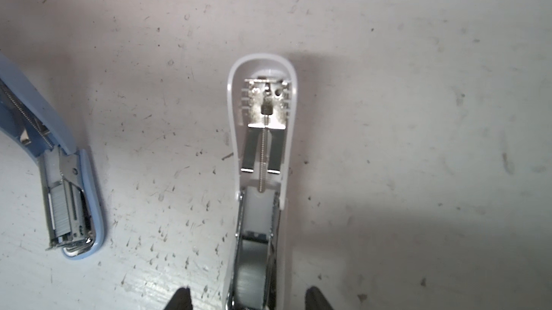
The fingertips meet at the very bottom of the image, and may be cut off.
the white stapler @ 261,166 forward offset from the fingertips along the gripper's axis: 36 mm
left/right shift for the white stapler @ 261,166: 7 mm right
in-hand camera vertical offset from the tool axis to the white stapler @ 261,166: 32 mm up
